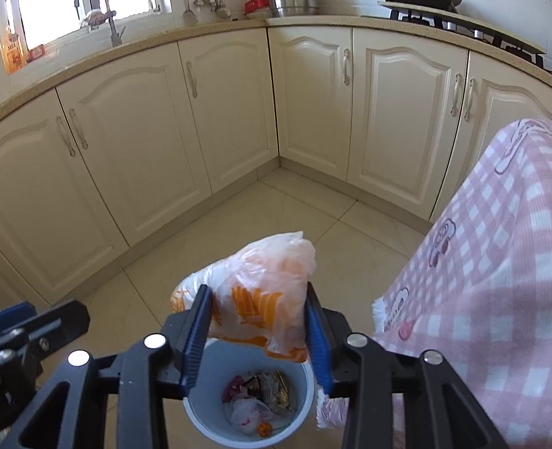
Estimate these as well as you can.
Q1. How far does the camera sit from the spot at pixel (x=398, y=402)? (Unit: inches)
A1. Somewhere near 4.2 inches.

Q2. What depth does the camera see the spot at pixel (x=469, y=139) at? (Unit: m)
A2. Estimated at 0.652 meters.

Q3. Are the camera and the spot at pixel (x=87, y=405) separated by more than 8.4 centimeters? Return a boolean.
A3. false

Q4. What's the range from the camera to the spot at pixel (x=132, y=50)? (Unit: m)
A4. Somewhere near 0.591 meters.

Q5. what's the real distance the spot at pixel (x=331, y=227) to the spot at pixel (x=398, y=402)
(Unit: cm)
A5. roughly 98.8 centimeters

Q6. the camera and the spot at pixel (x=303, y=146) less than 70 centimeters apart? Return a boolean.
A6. false

